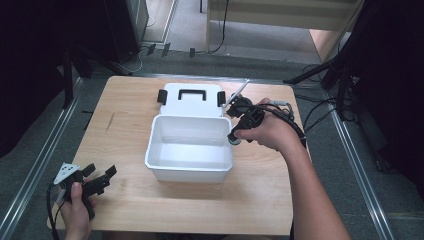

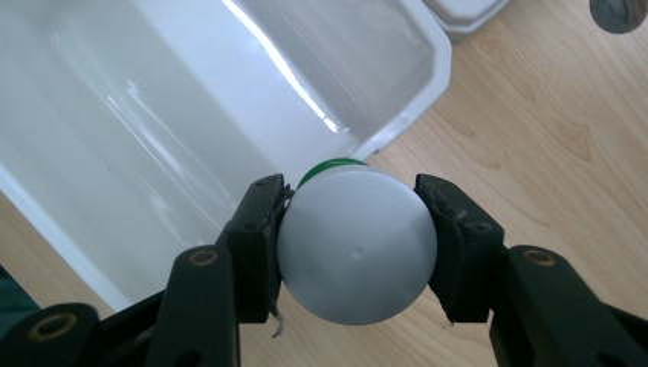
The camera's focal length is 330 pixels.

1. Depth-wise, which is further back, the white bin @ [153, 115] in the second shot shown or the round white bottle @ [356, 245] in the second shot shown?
white bin
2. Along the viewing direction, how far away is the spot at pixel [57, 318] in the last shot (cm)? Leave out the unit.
5.6
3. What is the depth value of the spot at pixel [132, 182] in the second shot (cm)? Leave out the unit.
25.2
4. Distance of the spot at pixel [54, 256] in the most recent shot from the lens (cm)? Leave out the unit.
25.5
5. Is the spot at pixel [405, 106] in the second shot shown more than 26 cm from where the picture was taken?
No.
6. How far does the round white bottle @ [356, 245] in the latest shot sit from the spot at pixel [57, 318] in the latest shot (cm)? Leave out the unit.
6.0
